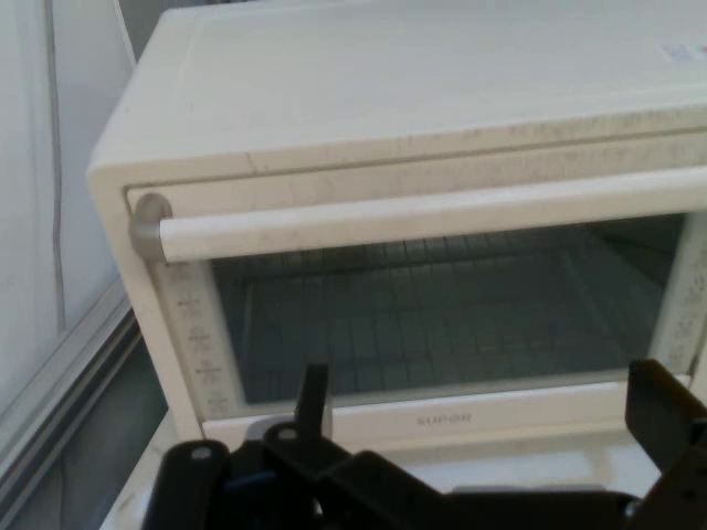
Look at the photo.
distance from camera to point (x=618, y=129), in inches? around 15.9 inches
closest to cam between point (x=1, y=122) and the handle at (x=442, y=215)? the handle at (x=442, y=215)
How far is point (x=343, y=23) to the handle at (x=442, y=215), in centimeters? around 27.4 centimeters
